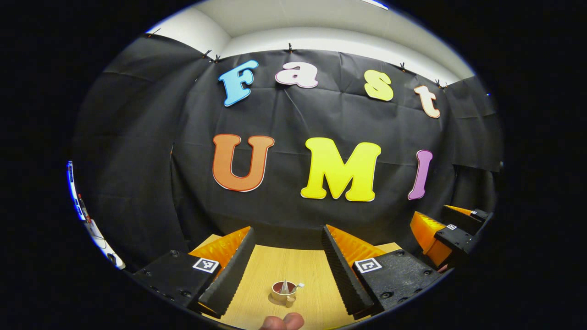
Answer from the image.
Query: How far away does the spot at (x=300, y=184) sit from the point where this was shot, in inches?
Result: around 25.0 inches
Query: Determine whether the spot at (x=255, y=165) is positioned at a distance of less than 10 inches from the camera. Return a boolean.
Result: false
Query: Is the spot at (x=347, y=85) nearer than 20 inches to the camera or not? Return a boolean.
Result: false
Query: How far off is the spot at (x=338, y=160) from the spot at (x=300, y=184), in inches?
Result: around 7.9 inches
